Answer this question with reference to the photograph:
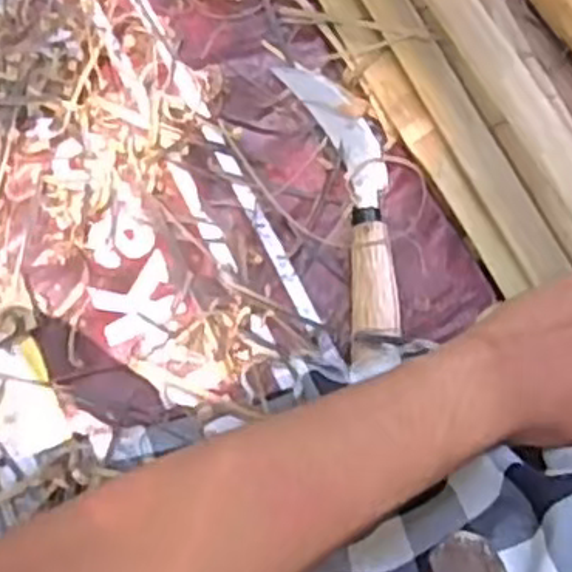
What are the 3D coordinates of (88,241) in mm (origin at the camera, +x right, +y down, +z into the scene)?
(-115, -27, 538)

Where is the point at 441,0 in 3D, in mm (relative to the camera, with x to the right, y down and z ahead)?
(89, -164, 497)

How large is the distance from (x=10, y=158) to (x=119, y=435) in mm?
182

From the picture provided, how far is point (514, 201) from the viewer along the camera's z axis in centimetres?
50.2

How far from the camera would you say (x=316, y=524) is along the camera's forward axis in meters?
0.333

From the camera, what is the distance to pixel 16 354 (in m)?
0.524

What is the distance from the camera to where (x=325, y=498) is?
1.107 feet

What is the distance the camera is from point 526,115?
47.5 centimetres

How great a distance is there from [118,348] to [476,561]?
24.4cm

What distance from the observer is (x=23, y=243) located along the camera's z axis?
0.540 m

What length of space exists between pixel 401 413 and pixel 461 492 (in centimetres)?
7.4

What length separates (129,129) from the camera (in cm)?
55.7

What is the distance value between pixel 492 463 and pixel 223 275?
0.628ft

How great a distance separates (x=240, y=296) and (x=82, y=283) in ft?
0.306

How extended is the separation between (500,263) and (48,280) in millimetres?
261

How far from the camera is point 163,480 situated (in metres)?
0.316

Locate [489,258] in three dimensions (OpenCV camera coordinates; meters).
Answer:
(0.116, -0.016, 0.504)

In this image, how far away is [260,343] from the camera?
516 mm
